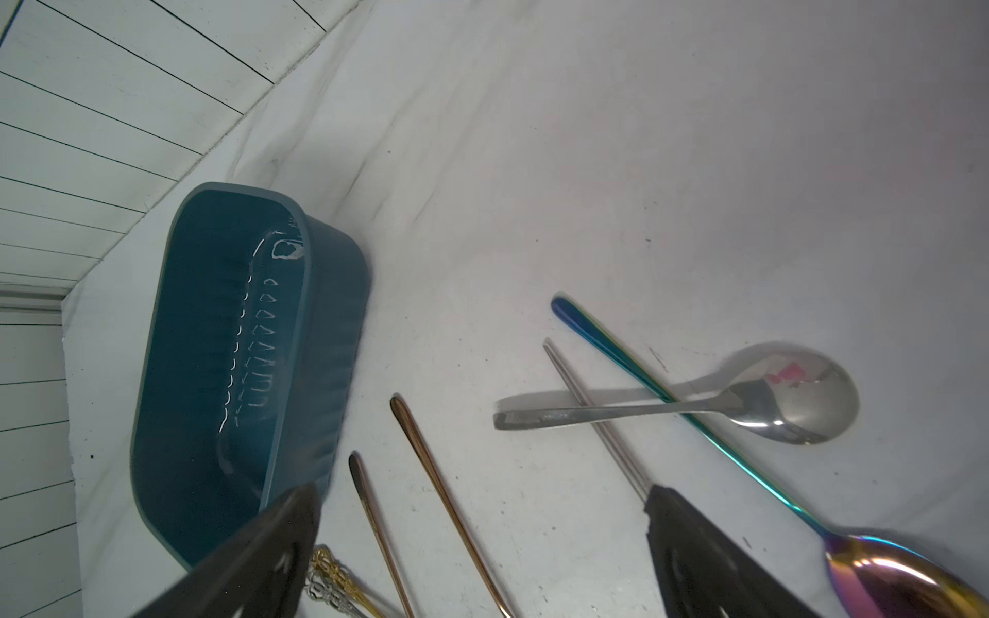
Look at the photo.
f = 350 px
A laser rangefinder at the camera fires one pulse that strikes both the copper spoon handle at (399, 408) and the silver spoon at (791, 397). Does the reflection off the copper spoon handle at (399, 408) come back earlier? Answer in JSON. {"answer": "no"}
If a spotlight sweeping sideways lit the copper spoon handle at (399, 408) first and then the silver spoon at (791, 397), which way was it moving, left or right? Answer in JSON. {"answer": "right"}
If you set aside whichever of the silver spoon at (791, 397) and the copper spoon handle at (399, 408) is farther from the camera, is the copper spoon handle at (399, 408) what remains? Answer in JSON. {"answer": "no"}
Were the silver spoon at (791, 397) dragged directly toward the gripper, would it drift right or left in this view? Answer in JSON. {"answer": "left"}
